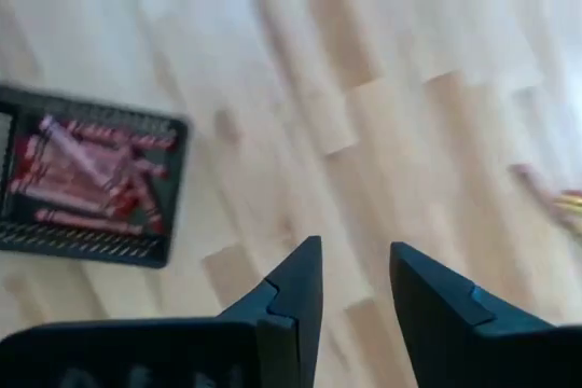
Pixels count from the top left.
Camera view: the black tray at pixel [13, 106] left or right of the gripper?
left
Along the direction of approach, how far does the black tray lie ahead of the tips? Report lengths in centimeters.
about 17.7 cm
